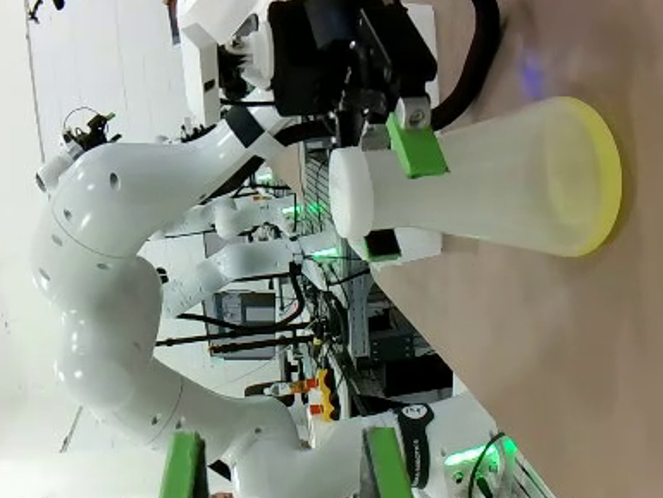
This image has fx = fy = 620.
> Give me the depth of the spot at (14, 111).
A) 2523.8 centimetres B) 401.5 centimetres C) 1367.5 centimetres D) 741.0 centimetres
B
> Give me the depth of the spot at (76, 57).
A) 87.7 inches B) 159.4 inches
B
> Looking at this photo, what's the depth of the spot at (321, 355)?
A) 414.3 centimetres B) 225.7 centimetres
B
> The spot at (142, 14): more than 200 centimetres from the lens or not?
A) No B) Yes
B
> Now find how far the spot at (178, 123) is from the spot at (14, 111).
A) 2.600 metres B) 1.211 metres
B
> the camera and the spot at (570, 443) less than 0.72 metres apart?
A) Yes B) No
A
